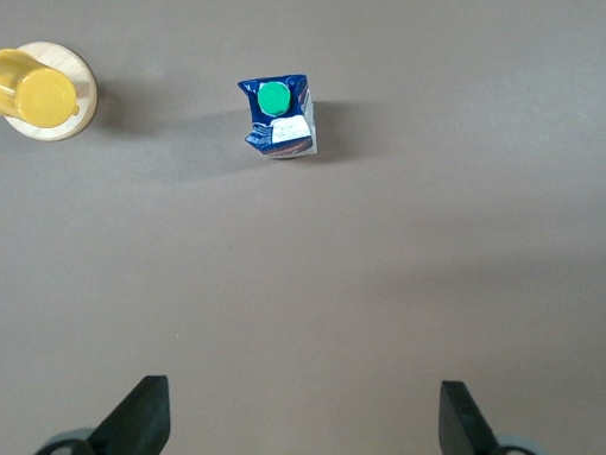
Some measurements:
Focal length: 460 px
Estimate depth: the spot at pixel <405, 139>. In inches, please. 25.7 inches
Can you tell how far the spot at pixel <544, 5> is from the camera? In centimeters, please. 62.4 centimeters
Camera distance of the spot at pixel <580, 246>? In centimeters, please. 65.8 centimeters
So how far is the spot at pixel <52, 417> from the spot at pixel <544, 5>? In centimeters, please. 94.1 centimeters
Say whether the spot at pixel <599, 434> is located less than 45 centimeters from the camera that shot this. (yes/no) no
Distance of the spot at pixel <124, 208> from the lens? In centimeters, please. 67.8 centimeters
